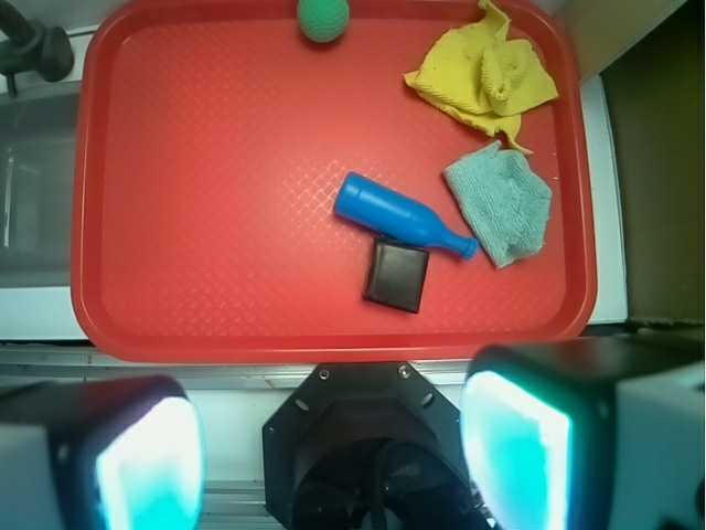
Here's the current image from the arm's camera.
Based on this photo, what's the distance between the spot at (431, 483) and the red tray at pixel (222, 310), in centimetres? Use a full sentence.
distance from the spot at (431, 483) to the red tray at pixel (222, 310) is roughly 18.8 cm
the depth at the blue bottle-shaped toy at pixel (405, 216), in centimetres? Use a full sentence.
The blue bottle-shaped toy at pixel (405, 216) is at a depth of 26.6 cm.
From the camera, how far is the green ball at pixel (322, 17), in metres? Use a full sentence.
The distance from the camera to the green ball at pixel (322, 17) is 0.264 m.
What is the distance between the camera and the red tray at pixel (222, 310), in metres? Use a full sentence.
From the viewpoint of this photo, the red tray at pixel (222, 310) is 0.285 m away.
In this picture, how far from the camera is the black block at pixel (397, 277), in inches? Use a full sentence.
Relative to the camera, the black block at pixel (397, 277) sits at a depth of 10.8 in.
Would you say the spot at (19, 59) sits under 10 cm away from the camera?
No
